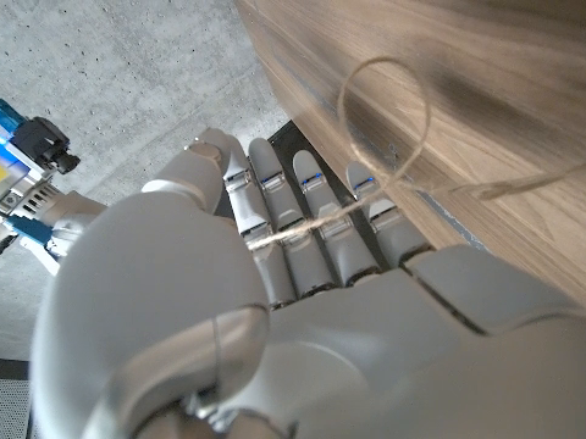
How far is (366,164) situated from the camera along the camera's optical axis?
1.415 ft

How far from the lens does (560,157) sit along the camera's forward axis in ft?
0.504

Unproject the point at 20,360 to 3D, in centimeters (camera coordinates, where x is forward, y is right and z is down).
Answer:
(120.4, -125.8, 59.8)

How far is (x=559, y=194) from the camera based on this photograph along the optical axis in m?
0.166

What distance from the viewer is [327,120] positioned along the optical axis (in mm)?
520

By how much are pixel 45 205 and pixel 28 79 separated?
2.153ft

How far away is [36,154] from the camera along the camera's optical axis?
204 mm

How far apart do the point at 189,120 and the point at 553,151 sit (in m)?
0.880

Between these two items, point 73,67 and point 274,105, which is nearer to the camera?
point 73,67

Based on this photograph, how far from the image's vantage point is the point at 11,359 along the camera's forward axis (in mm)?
1177

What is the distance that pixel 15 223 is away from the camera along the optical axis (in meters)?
0.197

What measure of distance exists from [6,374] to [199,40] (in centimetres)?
151.5

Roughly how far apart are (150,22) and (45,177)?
24.68 inches

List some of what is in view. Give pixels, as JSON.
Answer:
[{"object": "strand", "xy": [321, 220]}]

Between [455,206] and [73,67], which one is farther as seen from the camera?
[73,67]

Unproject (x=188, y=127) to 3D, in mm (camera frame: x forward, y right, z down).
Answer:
(865, -334, -270)

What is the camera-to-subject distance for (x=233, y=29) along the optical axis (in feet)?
2.479

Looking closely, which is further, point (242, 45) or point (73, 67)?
point (242, 45)
